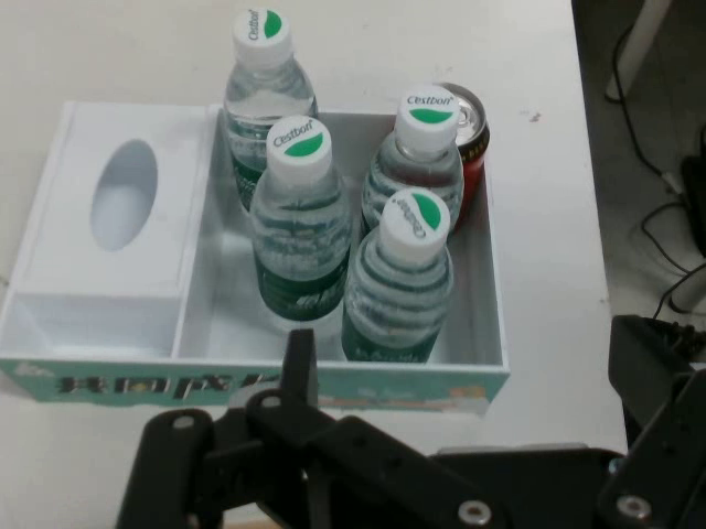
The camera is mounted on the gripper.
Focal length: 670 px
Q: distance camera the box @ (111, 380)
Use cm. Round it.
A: 40
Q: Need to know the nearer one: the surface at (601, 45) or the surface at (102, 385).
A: surface at (102, 385)
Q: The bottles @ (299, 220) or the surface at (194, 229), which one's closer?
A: bottles @ (299, 220)
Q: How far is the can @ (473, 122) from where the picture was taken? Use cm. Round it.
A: 43
